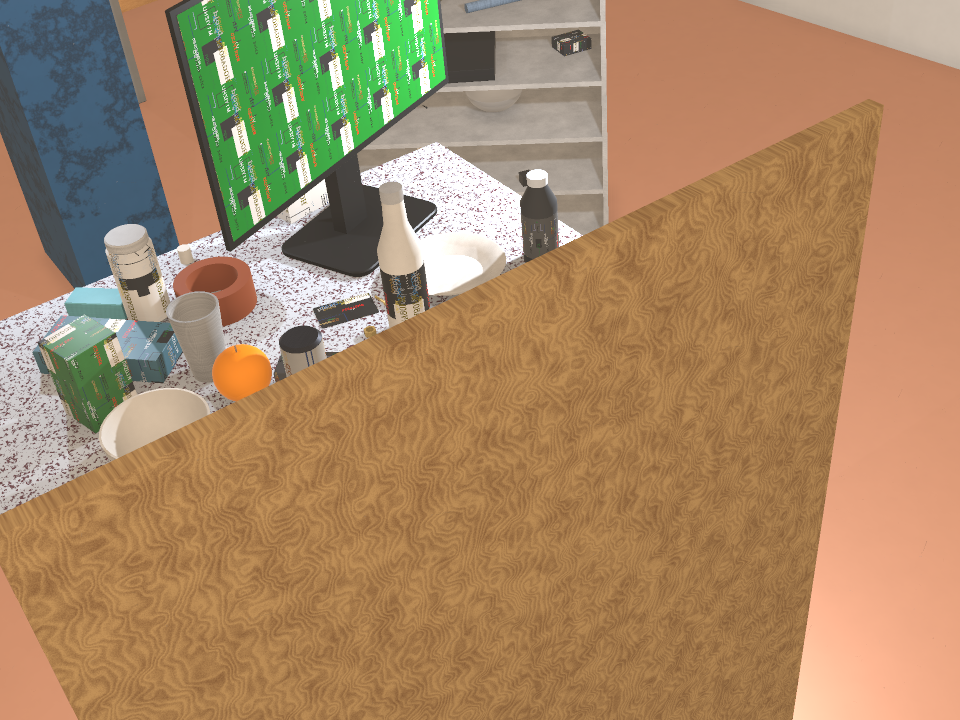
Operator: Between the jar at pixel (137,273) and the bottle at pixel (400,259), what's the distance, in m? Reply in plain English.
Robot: Measured in 3D, the distance from the jar at pixel (137,273) to the bottle at pixel (400,259) is 0.39 m.
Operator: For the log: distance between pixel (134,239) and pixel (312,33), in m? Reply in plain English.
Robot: The segment joining pixel (134,239) and pixel (312,33) has a length of 0.38 m.
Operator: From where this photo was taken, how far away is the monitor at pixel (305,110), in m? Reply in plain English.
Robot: The picture puts the monitor at pixel (305,110) at a depth of 1.65 m.
